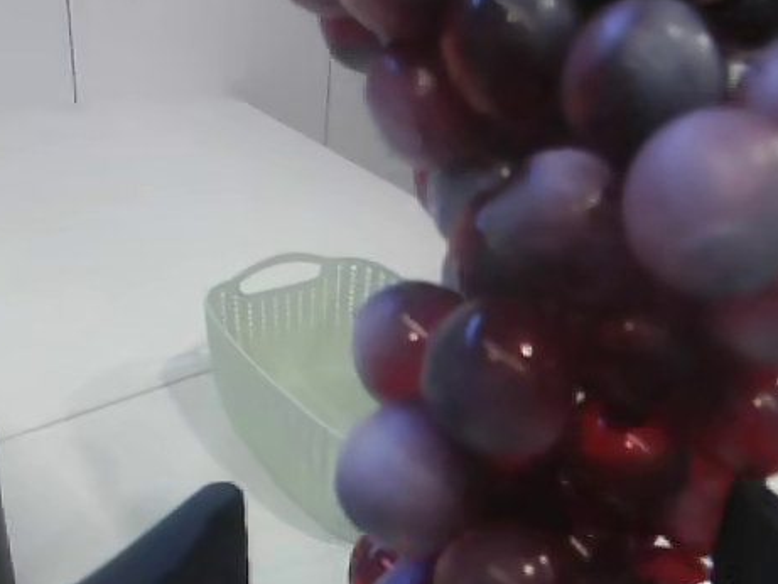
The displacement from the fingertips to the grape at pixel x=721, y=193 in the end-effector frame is 3 centimeters right, 6 centimeters up and 1 centimeter back.
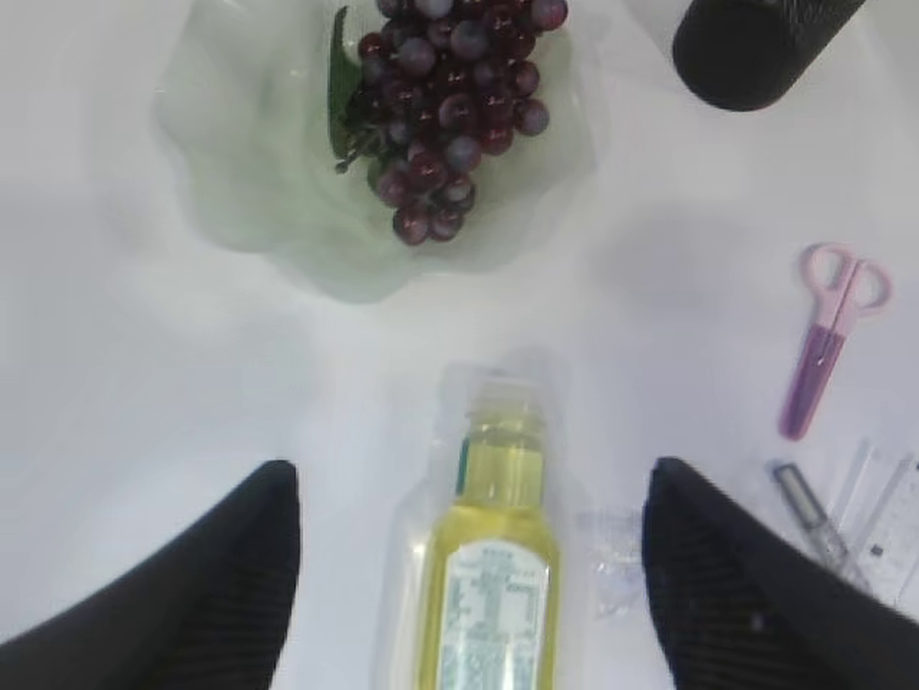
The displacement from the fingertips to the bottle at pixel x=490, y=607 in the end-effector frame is 1 centimeter right, 14 centimeters down and 13 centimeters forward.
